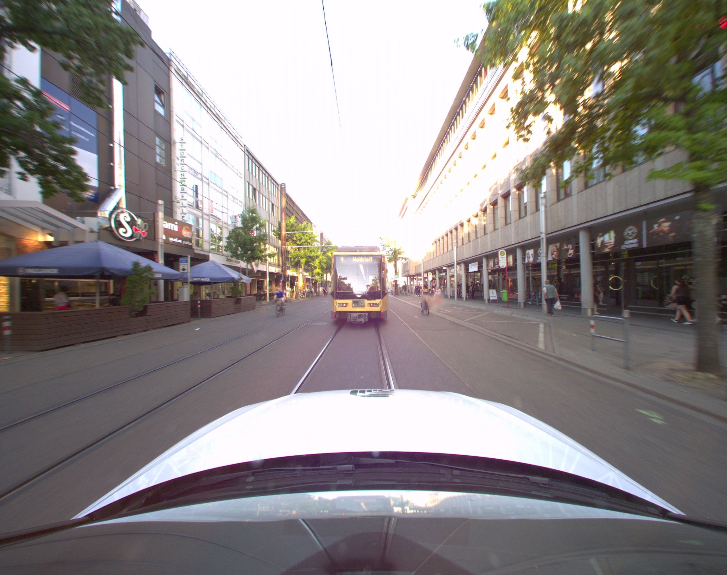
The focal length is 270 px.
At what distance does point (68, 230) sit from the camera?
11088mm

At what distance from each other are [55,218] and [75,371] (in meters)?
9.25

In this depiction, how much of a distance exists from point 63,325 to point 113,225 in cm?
634

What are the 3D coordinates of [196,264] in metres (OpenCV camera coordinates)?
(-12.39, -1.53, 19.60)

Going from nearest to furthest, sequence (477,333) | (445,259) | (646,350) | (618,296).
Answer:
(646,350) → (477,333) → (618,296) → (445,259)

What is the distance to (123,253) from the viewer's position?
1091cm

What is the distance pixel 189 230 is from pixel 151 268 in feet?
26.6

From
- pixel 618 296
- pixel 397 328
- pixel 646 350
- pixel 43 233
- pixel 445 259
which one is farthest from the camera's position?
pixel 445 259

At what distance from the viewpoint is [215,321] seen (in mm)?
13544

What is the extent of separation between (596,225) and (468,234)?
557 inches

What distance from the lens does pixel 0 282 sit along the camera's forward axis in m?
10.4

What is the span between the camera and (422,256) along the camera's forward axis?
45899mm

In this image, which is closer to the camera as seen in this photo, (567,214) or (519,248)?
(567,214)

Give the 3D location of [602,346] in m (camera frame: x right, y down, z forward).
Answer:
(5.76, 1.48, 6.68)

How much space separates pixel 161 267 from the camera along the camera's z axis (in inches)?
470

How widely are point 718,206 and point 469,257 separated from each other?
15.7 metres

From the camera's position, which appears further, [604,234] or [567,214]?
[567,214]

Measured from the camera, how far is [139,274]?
9802mm

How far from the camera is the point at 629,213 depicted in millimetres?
9601

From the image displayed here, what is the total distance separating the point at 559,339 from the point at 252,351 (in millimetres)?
8389

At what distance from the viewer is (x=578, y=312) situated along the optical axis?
13.4 metres

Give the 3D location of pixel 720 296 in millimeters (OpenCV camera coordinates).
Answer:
(12729, 368, 9826)

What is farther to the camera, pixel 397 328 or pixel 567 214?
pixel 567 214
